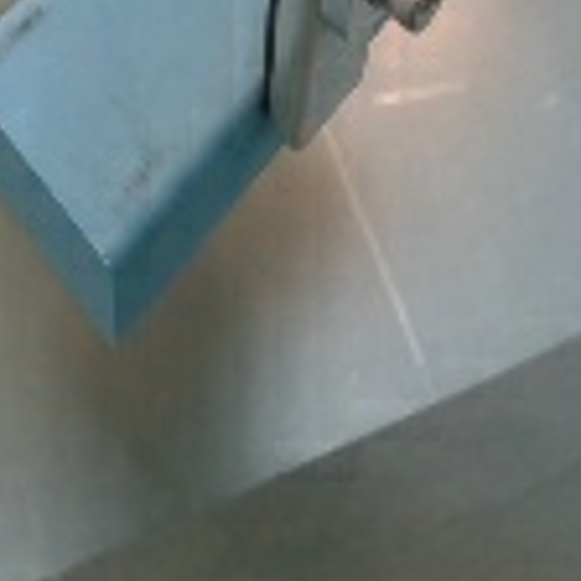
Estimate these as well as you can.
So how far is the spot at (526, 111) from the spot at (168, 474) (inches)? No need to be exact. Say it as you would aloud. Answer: Five inches.
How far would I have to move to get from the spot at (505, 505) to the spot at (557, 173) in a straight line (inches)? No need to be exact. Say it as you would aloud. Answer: Four inches.
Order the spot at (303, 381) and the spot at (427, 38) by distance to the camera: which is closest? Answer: The spot at (303, 381).
